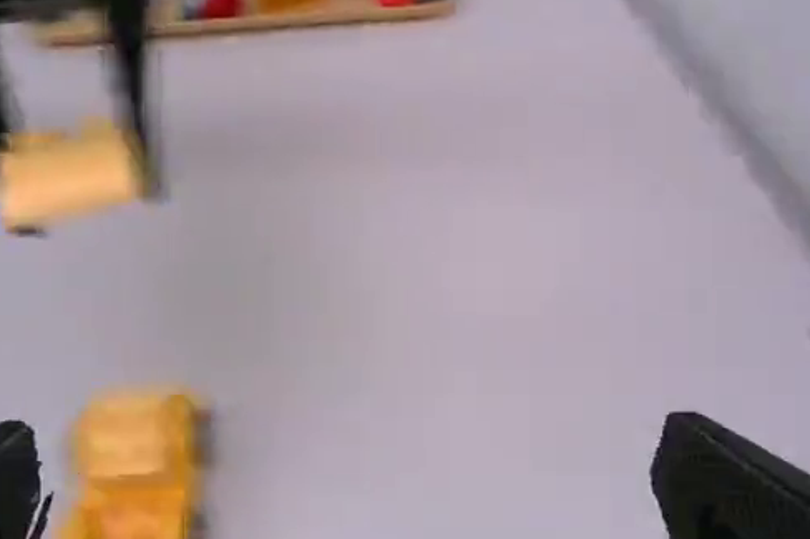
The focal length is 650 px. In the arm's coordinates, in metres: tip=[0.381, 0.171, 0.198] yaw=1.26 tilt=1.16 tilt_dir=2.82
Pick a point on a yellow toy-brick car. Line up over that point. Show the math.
Yellow toy-brick car: pixel (135, 531)
Where the gripper would land: below the image
Error right in the image ≈ -0.092 m
Error up in the image ≈ 0.046 m
Image right, in the arm's axes = (cos(yaw), sin(yaw)) = (cos(1.26), sin(1.26)) = (0.306, 0.952)
Image up, in the arm's axes = (-sin(yaw), cos(yaw)) = (-0.952, 0.306)
Move = error right × image right + error up × image up = -0.092 × (0.306, 0.952) + 0.046 × (-0.952, 0.306) = (-0.072, -0.074) m
New position = tip + move = (0.381, 0.171) + (-0.072, -0.074) = (0.309, 0.097) m
Distance to move = √((-0.072)² + (-0.074)²) = 0.103 m
Lined up before moving (within 0.02 m)? 0.103 ≥ 0.02, so no
